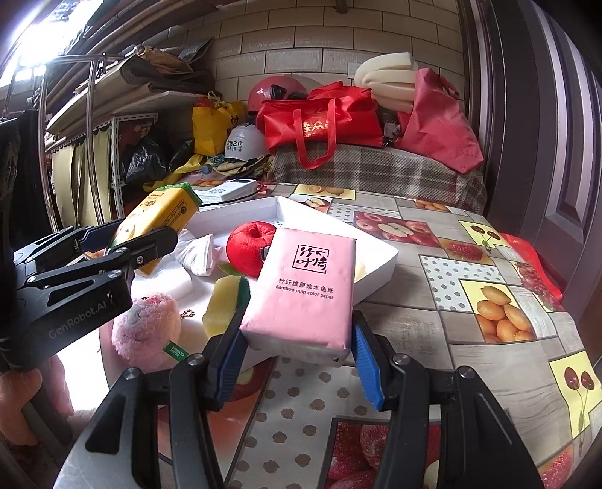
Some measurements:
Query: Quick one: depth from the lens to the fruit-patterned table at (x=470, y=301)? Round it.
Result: Roughly 23 centimeters
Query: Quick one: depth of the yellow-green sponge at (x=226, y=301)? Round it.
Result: Roughly 17 centimeters
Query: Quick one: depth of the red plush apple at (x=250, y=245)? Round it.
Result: Roughly 24 centimeters
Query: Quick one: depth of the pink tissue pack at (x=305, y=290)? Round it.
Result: Roughly 11 centimeters
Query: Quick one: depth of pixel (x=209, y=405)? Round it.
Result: Roughly 6 centimeters
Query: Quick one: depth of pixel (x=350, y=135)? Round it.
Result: Roughly 64 centimeters
